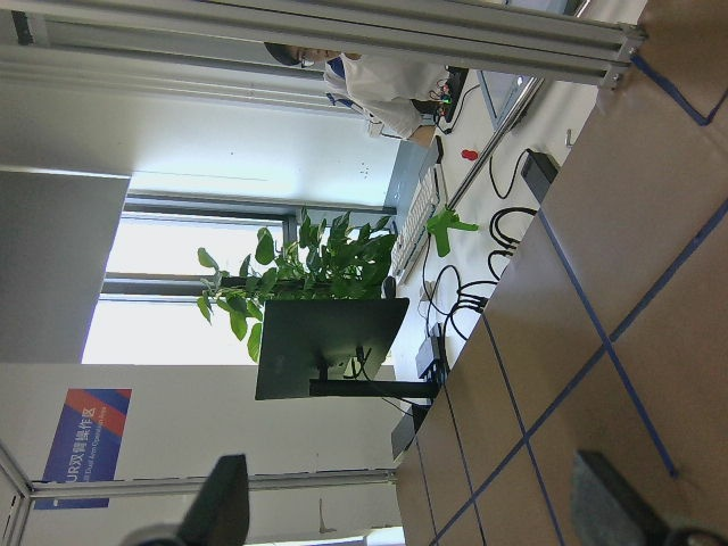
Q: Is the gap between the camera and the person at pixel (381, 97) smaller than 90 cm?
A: Nope.
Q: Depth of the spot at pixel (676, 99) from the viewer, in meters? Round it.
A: 0.53
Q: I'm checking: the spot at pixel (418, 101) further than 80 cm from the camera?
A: Yep.
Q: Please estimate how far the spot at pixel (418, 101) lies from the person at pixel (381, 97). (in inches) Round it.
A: 5
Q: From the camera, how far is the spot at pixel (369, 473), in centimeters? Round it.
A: 143
